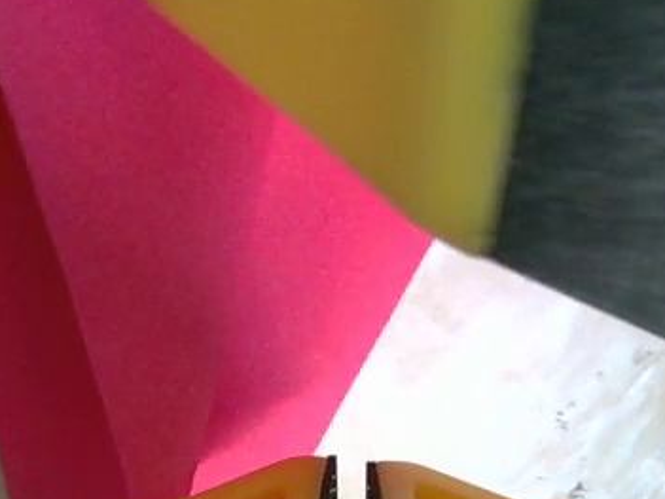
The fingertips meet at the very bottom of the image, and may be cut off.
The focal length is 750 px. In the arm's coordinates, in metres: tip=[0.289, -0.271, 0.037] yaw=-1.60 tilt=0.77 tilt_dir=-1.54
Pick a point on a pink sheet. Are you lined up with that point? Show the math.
Pink sheet: at (184, 281)
Spot straight below the gripper: (252, 416)
Offset right in the picture ≈ -0.009 m
Offset up in the picture ≈ 0.026 m
Picture right, in the arm's axes = (cos(yaw), sin(yaw)) = (cos(-1.60), sin(-1.60)) = (-0.029, -1.000)
Picture up, in the arm's axes = (-sin(yaw), cos(yaw)) = (1.000, -0.029)
Move = offset right × picture right + offset up × picture up = -0.009 × (-0.029, -1.000) + 0.026 × (1.000, -0.029) = (0.026, 0.008) m
Goal = tip + move = (0.289, -0.271) + (0.026, 0.008) = (0.315, -0.263) m
Distance to move = √(0.026² + 0.008²) = 0.027 m
Lined up (within 0.02 m)? 0.027 ≥ 0.02, so no
